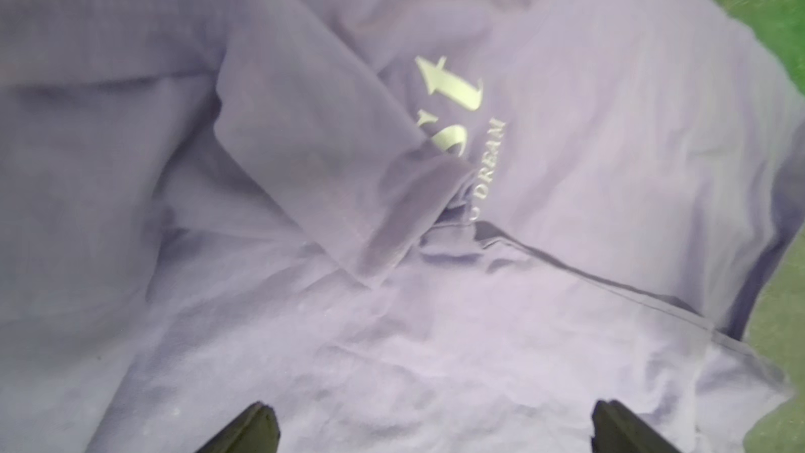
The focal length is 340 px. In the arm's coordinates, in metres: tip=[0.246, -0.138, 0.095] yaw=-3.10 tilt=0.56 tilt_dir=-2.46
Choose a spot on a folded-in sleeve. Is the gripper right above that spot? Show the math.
Folded-in sleeve: pixel (350, 180)
Spot straight below the gripper: (355, 307)
Gap right in the picture: about 0.000 m
Gap up in the picture: about 0.060 m
Picture right, in the arm's axes = (cos(yaw), sin(yaw)) = (cos(-3.10), sin(-3.10)) = (-0.999, -0.042)
Picture up, in the arm's axes = (-sin(yaw), cos(yaw)) = (0.042, -0.999)
Move = gap right * picture right + gap up * picture up = 0.000 * (-0.999, -0.042) + 0.060 * (0.042, -0.999) = (0.003, -0.060) m
New position = tip + move = (0.246, -0.138) + (0.003, -0.060) = (0.249, -0.198) m
Distance to move = sqrt(0.003^2 + (-0.060)^2) = 0.060 m
Lined up (within 0.02 m)? 0.060 >= 0.02, so no
